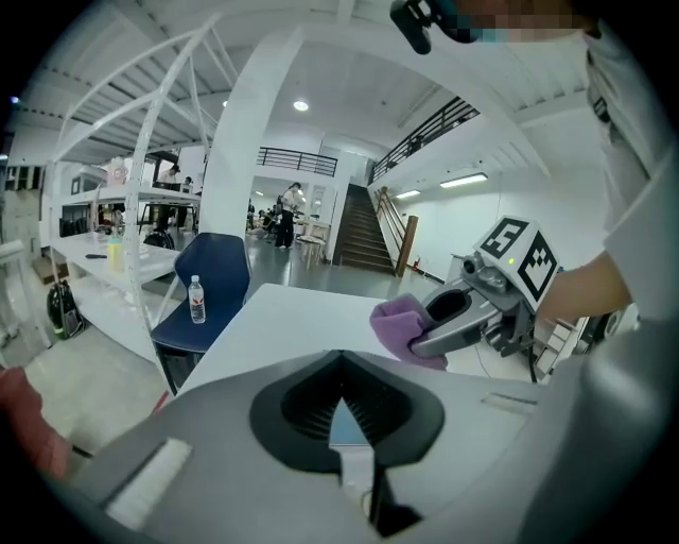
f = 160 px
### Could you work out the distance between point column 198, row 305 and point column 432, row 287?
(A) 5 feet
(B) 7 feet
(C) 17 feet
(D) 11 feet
(D) 11 feet

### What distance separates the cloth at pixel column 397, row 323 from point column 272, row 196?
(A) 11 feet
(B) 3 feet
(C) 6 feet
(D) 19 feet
(D) 19 feet

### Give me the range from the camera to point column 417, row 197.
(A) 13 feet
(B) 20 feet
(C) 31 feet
(A) 13 feet

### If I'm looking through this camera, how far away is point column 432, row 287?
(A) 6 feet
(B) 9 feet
(B) 9 feet

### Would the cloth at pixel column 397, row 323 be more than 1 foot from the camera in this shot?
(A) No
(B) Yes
(A) No

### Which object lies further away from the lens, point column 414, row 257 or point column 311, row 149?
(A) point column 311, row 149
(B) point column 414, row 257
(A) point column 311, row 149

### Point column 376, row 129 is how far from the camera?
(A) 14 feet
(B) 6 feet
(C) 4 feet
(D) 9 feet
(A) 14 feet

